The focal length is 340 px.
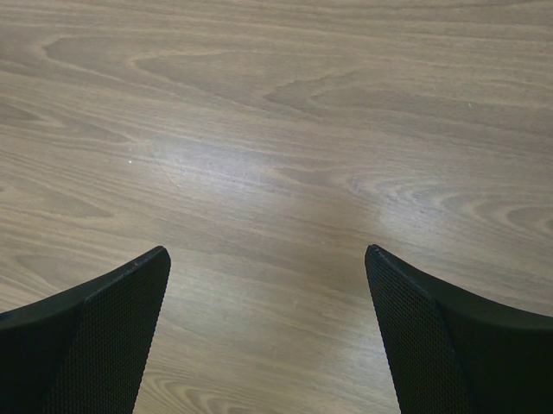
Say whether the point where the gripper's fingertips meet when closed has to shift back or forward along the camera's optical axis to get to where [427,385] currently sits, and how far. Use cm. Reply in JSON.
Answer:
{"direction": "back", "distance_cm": 6.0}

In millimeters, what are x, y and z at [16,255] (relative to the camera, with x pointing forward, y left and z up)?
(341, 267, -48)

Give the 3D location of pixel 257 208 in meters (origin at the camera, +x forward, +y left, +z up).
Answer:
(0.286, 0.018, 0.000)

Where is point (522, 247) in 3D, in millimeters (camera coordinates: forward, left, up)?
(242, -176, -28)

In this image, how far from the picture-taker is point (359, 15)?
0.886ft

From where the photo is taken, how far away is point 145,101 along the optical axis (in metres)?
0.31

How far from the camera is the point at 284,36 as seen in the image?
0.931ft

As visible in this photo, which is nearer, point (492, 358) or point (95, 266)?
point (492, 358)

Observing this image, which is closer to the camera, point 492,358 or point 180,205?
point 492,358

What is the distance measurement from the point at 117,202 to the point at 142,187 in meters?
0.03

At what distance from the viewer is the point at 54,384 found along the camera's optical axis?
0.244 ft

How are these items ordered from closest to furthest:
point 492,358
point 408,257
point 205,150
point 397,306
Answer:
point 492,358, point 397,306, point 408,257, point 205,150

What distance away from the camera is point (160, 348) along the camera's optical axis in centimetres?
30.4

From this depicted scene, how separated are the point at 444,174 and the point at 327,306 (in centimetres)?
13.7

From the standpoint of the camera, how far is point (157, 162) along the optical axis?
1.009ft

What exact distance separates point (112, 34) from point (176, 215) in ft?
0.61

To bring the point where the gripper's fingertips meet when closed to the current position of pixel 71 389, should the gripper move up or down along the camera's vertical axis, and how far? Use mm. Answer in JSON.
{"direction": "down", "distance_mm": 24}

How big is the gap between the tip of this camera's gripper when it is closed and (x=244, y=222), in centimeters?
14.2

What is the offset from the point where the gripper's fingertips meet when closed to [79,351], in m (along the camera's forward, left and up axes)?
(-0.065, 0.044, -0.016)

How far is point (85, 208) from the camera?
0.32m

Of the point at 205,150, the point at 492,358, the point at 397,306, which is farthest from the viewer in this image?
the point at 205,150

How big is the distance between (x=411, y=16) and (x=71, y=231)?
35.7 centimetres

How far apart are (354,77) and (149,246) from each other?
0.23 meters

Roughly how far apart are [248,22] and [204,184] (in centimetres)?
14.5

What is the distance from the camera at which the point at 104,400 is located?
9.5 cm

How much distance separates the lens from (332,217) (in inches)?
10.73

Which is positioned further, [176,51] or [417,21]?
[176,51]
